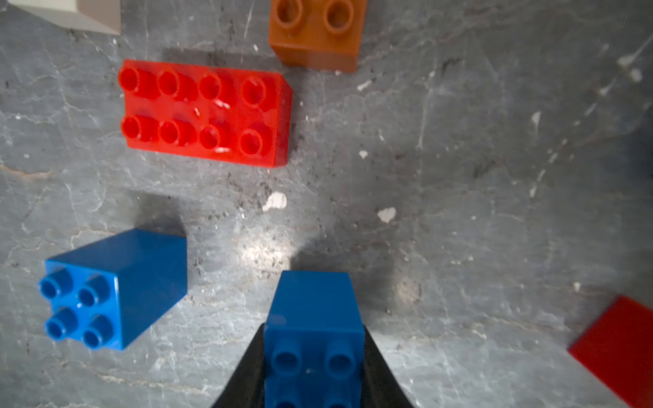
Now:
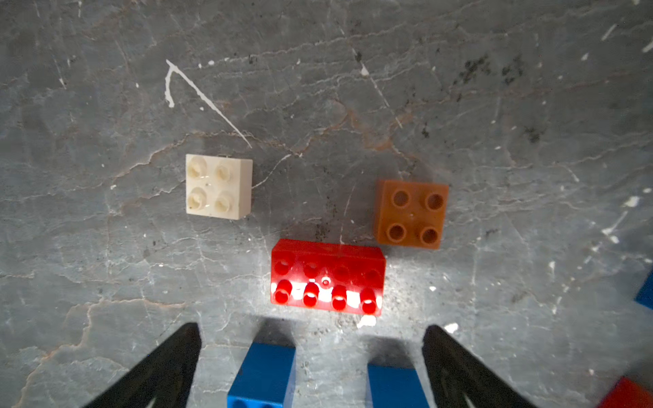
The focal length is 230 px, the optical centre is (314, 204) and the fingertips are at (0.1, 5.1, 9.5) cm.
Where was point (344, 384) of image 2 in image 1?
[247, 290]
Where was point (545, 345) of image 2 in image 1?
[515, 244]
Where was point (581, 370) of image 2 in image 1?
[562, 284]
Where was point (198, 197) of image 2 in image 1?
out of view
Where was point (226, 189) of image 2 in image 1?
out of view
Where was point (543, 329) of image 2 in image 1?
[514, 220]
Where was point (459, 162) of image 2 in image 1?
out of view
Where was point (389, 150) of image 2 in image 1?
out of view
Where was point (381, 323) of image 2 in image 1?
[294, 204]
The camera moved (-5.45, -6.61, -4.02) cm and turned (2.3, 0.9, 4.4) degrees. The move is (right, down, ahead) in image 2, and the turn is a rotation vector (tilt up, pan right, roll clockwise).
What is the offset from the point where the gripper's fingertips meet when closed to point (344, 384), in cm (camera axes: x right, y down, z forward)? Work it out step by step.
In image 1: (247, 290)
Lens distortion: small
Without the rotation = (247, 290) rotated by (-2.3, -0.9, -4.4) degrees = (249, 306)
Shift in x = 249 - 344 = -95 px
Pixels from centre = 249 - 314 = -65 px
Depth = (focal length * move right - pixels from centre * move ahead) / shift = (230 * (-5.45) - (-65) * (-4.02)) / (-95) = (-1253.5 - 261.3) / (-95) = -1514.8 / (-95) = 15.9 cm
Right of the camera ≈ 2.1 cm
Down from the camera ≈ 11.7 cm
Offset = (right, down, depth) - fingertips = (2.1, 11.7, 15.9) - (0.1, 5.1, 9.5) = (2.0, 6.6, 6.4) cm
Would the fingertips close on that exact spot? no
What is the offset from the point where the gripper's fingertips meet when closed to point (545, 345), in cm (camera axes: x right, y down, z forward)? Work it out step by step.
In image 1: (515, 244)
Lens distortion: small
Without the rotation = (515, 244) rotated by (-2.3, -0.9, -4.4) degrees = (513, 238)
Shift in y = 238 - 345 = -107 px
Pixels from centre = 238 - 204 = 34 px
Depth = (focal length * move down - pixels from centre * move ahead) / shift = (230 * (-6.61) - 34 * (-4.02)) / (-107) = (-1520.3 - (-136.68)) / (-107) = -1383.62 / (-107) = 12.9 cm
Right of the camera ≈ 13.0 cm
Down from the camera ≈ 7.4 cm
Offset = (right, down, depth) - fingertips = (13.0, 7.4, 12.9) - (0.1, 5.1, 9.5) = (12.9, 2.3, 3.4) cm
Would the fingertips close on that exact spot? no
